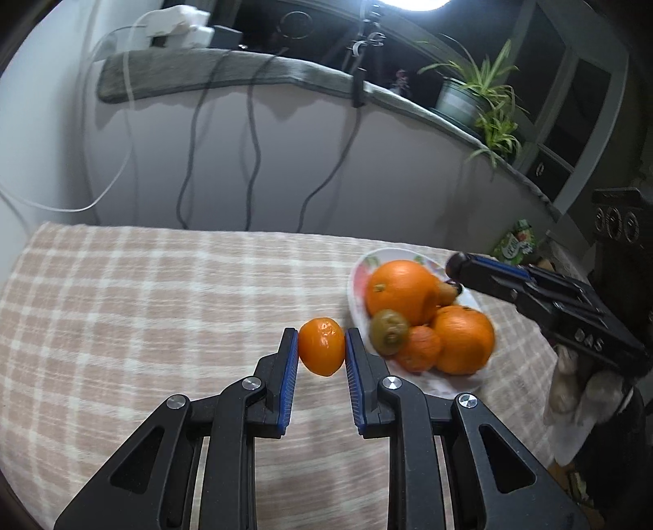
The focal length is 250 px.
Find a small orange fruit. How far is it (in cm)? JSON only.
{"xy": [321, 352], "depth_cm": 11.0}
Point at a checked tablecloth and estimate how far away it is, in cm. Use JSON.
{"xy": [143, 310], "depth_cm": 17.0}
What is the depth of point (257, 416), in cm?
6.8
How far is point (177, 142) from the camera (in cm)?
31.6
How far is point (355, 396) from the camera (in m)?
0.080
